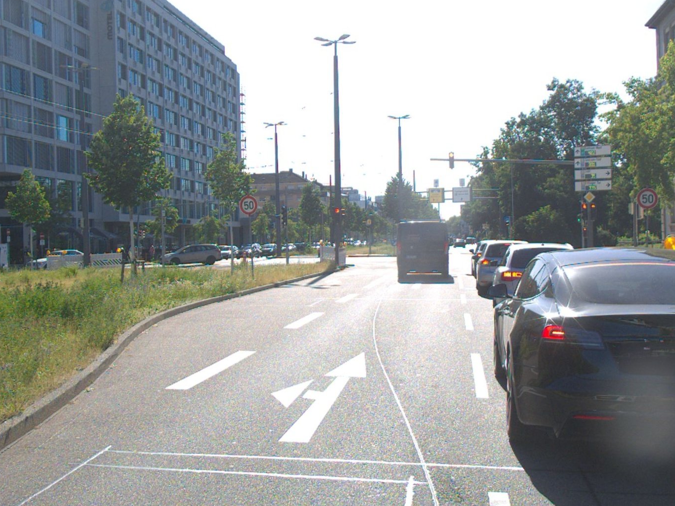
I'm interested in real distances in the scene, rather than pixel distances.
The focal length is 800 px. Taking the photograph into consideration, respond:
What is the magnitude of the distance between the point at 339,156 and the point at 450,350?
34599 millimetres

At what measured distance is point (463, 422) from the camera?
6876 mm

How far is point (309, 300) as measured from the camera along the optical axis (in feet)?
65.9

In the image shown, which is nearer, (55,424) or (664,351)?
(664,351)

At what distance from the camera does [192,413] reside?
7361 mm

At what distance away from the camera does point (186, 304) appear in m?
17.6

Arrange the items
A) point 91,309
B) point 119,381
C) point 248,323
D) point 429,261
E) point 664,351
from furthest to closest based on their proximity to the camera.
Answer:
point 429,261 → point 248,323 → point 91,309 → point 119,381 → point 664,351

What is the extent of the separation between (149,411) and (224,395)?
0.97 metres

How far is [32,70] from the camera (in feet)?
246

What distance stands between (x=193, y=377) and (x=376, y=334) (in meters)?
4.76

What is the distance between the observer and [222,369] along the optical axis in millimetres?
9584

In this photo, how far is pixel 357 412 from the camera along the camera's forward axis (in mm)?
7334

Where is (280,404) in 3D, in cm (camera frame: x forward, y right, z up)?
(761, -54, -138)

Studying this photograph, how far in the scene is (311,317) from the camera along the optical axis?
15.8 meters

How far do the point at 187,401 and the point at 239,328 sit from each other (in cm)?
625

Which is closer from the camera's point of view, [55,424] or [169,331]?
[55,424]

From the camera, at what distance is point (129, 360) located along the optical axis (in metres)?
10.3

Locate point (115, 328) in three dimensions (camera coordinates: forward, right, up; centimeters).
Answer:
(1095, -307, -99)

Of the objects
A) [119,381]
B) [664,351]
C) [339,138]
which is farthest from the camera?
[339,138]

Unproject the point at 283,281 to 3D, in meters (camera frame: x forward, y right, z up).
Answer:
(27.16, -1.84, -0.93)

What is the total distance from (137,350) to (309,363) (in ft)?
8.88

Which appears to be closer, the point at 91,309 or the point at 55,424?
the point at 55,424

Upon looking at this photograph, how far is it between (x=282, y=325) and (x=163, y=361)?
14.5ft
